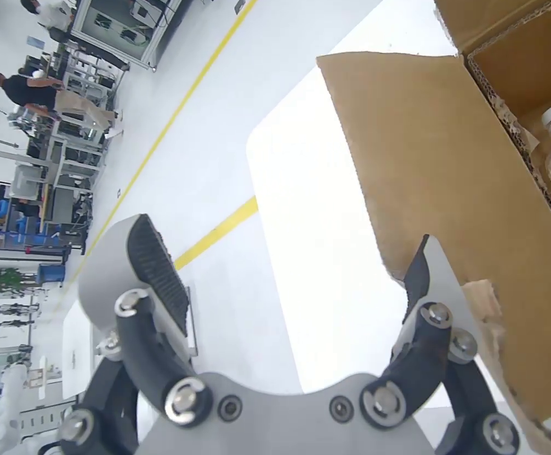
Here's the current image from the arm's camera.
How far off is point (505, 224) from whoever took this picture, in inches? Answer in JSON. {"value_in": 5.9}
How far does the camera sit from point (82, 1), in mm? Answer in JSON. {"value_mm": 2398}
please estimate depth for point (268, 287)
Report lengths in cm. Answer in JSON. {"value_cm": 138.5}
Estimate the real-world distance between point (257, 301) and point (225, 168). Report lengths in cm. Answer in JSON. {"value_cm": 92.1}
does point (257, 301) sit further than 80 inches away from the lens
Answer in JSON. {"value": false}
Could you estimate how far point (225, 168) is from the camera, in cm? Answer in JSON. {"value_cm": 181.1}
